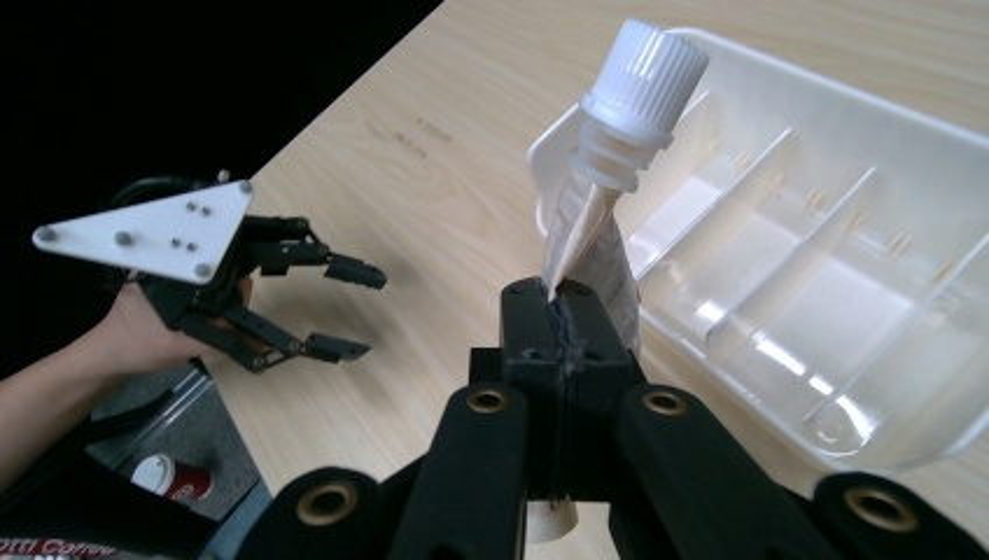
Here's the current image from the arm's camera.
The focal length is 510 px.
Camera-to-white ribbed screw cap range? A rough figure will do.
Answer: Approx. 9 cm
How far off is the red cup from whoever took this picture? A rough figure will do.
Answer: Approx. 104 cm
